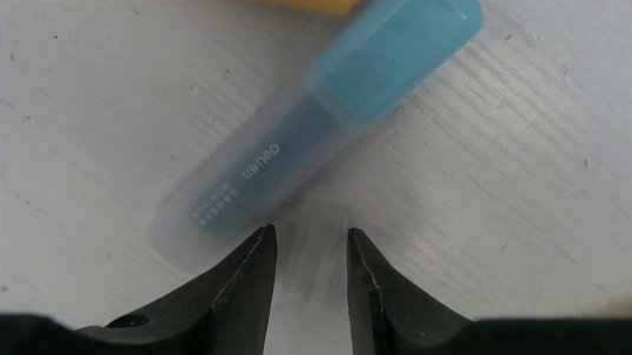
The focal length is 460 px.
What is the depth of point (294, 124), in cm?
12.6
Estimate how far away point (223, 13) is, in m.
0.129
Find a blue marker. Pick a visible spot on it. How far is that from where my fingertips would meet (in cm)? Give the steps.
Where the fingertips would meet: pixel (310, 238), depth: about 14.9 cm
Blue marker: pixel (427, 15), depth: about 11.0 cm
Forward = object depth - fingertip depth = 11.0 - 14.9 = -3.9 cm
Right of the fingertips: about 3.0 cm
Down from the fingertips: about -5.8 cm
Total distance = sqrt(forward^2 + right^2 + down^2) = sqrt((-3.9)^2 + 3.0^2 + (-5.8)^2) = 7.6 cm
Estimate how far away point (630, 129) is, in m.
0.136
